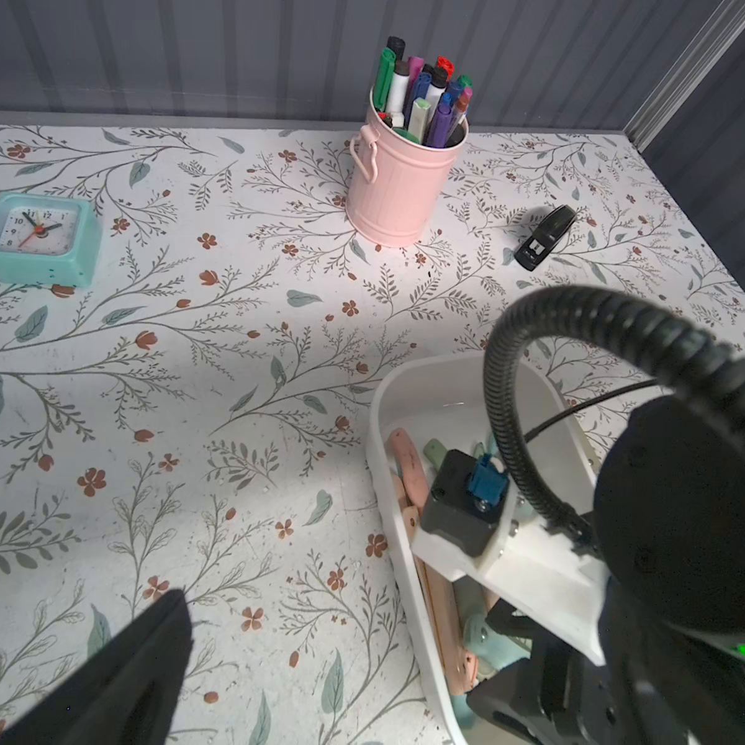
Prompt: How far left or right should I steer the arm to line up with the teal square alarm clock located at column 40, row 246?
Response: Left: 26.3 cm

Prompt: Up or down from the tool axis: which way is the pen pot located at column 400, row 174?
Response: Up

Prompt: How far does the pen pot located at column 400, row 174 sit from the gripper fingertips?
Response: 35.5 cm

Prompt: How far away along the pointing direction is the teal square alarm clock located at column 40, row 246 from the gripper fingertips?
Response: 25.4 cm

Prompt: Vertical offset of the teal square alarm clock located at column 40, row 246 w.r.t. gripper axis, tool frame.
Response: Up: 2.6 cm

